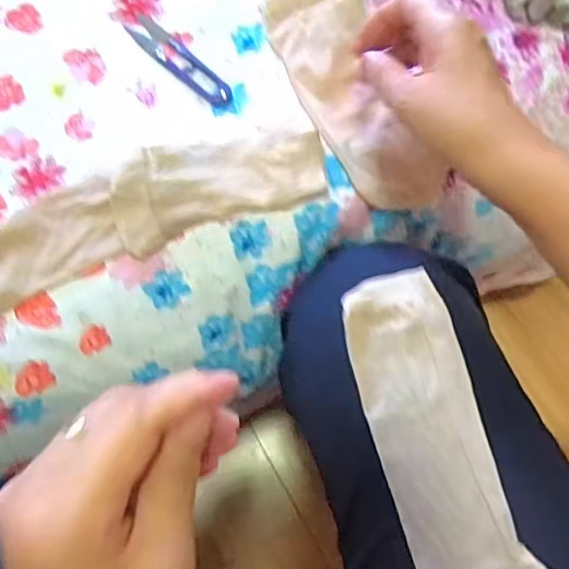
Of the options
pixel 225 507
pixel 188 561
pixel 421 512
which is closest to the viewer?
pixel 188 561

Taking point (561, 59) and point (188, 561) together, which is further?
point (561, 59)

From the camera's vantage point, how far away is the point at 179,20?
48.5cm

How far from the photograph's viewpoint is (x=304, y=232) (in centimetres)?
45.7

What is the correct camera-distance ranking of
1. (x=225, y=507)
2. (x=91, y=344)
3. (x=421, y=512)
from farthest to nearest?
(x=225, y=507) > (x=91, y=344) > (x=421, y=512)

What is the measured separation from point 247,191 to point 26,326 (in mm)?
183

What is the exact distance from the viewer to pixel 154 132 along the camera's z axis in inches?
18.04

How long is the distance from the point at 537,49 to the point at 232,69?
0.766 ft

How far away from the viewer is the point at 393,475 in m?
0.386

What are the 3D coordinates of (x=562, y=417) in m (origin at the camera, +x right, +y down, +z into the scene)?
(0.397, 0.192, 0.880)

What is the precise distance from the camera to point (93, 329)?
0.437 m

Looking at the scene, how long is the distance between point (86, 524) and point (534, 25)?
47.5 cm

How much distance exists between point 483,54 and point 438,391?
19.5 centimetres

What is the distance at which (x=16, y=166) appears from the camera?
44.4 centimetres

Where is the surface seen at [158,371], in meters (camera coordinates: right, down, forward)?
(-0.097, 0.068, 0.465)

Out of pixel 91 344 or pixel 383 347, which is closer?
pixel 383 347

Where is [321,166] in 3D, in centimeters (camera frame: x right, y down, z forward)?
(2.6, -8.4, 45.0)

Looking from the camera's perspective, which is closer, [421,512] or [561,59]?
[421,512]

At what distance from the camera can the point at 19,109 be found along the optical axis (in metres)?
0.455

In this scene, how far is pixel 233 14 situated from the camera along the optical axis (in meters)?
0.487

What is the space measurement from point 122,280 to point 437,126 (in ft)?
0.772

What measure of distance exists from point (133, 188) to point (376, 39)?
0.189 metres

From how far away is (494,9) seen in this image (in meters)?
0.490
